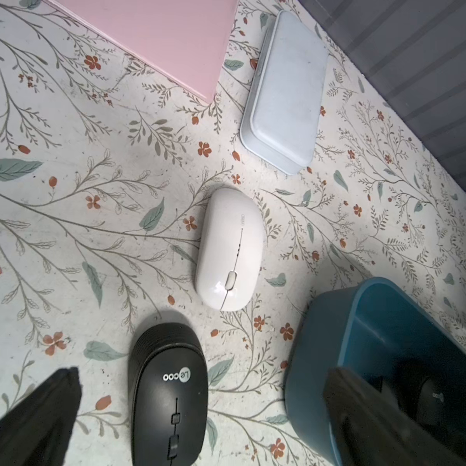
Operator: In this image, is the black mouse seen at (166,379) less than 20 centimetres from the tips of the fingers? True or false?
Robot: true
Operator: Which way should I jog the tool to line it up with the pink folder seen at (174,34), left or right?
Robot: left
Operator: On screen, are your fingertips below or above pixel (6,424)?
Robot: above
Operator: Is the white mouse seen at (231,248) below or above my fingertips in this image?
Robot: above
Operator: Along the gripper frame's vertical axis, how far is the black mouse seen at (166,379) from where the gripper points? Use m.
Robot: down: 0.081 metres
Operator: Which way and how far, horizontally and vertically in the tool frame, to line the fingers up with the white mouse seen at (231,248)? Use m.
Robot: right: 0.029 metres and down: 0.027 metres
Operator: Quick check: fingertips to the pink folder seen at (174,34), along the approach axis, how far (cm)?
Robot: 28.2 centimetres
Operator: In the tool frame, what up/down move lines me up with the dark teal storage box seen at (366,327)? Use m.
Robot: down: 0.149 metres
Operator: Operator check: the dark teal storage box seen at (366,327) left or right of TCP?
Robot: right
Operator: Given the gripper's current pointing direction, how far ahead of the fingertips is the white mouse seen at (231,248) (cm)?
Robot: 13.7 centimetres
